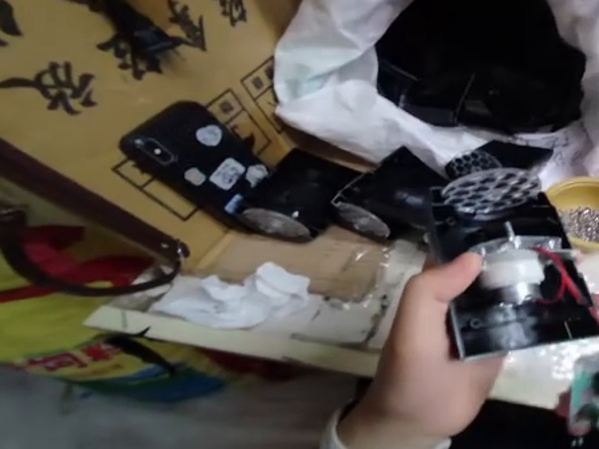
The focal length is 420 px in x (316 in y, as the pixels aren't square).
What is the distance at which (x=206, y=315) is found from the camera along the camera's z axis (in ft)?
1.323

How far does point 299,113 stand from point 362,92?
0.066 metres

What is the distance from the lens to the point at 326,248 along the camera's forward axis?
1.395 ft

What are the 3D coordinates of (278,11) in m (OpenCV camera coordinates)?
(-0.016, -0.266, 0.443)

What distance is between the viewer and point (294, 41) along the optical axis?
0.427 metres

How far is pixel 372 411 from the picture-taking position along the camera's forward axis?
0.194 metres

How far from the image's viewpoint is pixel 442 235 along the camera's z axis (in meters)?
0.196

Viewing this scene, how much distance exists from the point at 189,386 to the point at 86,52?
34.47 inches

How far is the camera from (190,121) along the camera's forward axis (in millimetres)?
388

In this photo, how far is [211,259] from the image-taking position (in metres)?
0.447

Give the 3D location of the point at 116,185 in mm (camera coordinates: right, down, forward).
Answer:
(-111, -36, 374)

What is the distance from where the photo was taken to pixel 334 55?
0.417m

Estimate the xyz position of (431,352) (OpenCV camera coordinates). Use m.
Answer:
(0.050, 0.070, 0.170)

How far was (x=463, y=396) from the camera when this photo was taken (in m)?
0.190

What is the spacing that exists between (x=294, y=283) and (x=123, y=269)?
0.882 feet

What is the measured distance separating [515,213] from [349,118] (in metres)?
0.257
